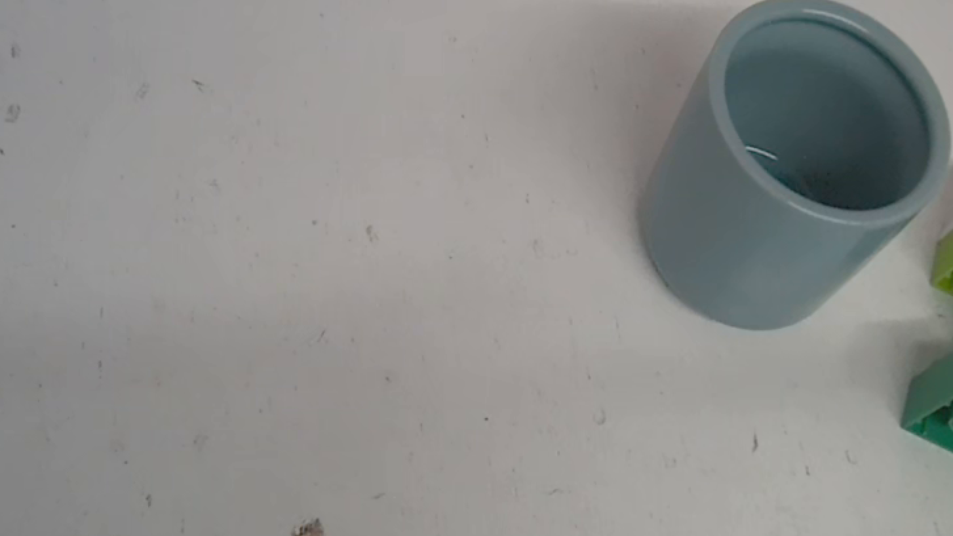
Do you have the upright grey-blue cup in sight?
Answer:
yes
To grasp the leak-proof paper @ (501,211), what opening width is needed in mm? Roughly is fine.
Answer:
not found
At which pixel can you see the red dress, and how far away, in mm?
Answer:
no red dress visible
